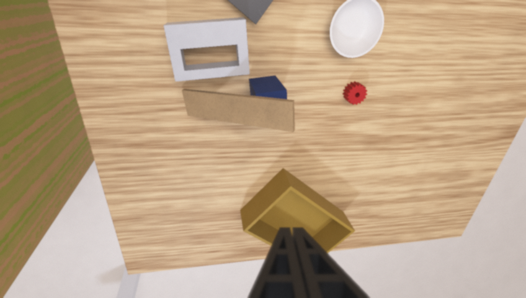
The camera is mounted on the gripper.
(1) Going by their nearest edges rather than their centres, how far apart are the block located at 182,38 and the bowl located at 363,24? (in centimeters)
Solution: 13
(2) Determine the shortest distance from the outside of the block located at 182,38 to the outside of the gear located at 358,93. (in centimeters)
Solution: 19
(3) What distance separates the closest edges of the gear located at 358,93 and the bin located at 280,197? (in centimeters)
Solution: 19
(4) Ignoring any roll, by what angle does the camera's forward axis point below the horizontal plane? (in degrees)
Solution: 59
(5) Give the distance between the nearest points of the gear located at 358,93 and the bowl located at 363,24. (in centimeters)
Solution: 5
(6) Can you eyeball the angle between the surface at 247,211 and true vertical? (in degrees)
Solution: 0
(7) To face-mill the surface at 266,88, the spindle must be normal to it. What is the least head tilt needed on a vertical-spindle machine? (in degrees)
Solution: 90
